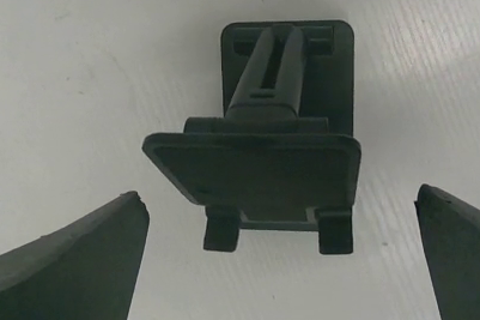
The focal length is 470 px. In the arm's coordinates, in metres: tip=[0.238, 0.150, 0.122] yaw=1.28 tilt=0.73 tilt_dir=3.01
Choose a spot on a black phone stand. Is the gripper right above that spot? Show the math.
Black phone stand: pixel (255, 175)
Going straight down, the gripper lands at: (289, 185)
Offset right in the picture ~ -0.011 m
Offset up in the picture ~ 0.004 m
Picture right, in the arm's axes = (cos(yaw), sin(yaw)) = (cos(1.28), sin(1.28)) = (0.287, 0.958)
Picture up, in the arm's axes = (-sin(yaw), cos(yaw)) = (-0.958, 0.287)
Move = offset right * picture right + offset up * picture up = -0.011 * (0.287, 0.958) + 0.004 * (-0.958, 0.287) = (-0.007, -0.009) m
Goal = tip + move = (0.238, 0.150) + (-0.007, -0.009) = (0.231, 0.141) m
Length of the move = sqrt((-0.007)**2 + (-0.009)**2) = 0.011 m
Lined up (within 0.02 m)? 0.011 < 0.02, so yes
